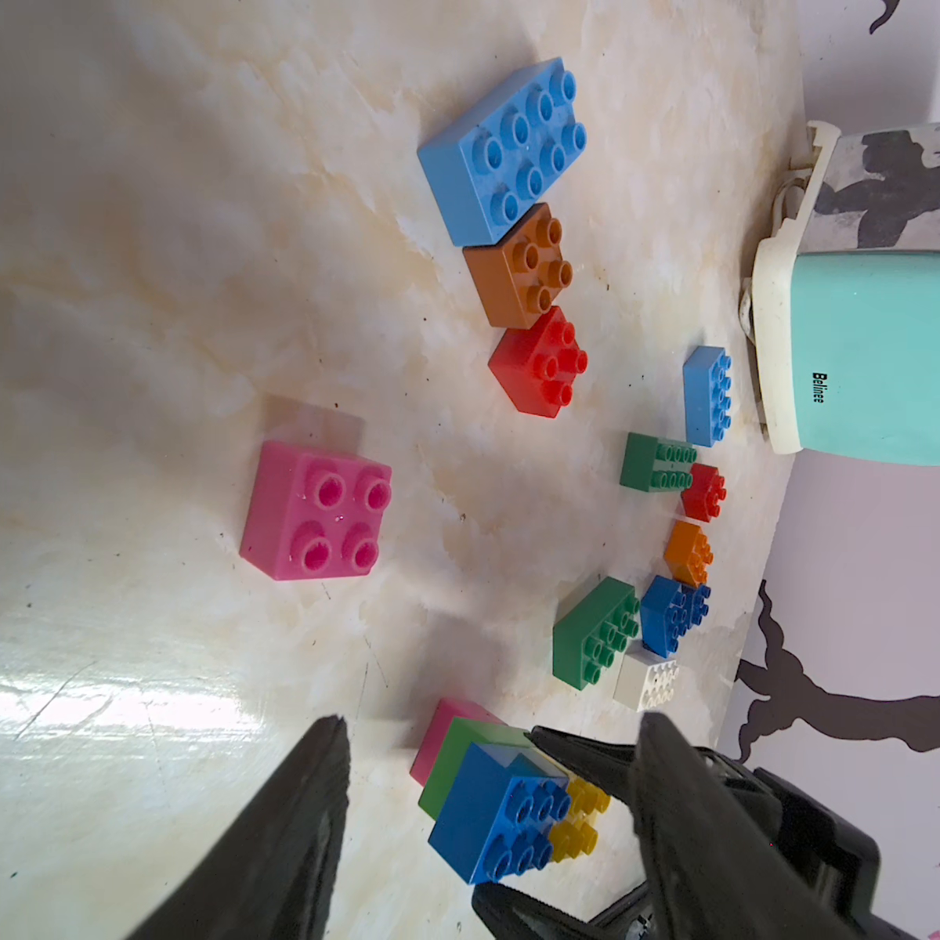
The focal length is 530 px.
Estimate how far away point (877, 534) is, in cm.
73.3
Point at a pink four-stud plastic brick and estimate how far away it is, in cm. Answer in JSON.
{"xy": [313, 513], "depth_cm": 13.6}
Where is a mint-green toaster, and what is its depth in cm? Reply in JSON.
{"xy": [901, 357], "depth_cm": 41.6}
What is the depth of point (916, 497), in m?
0.72
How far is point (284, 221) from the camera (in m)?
0.14
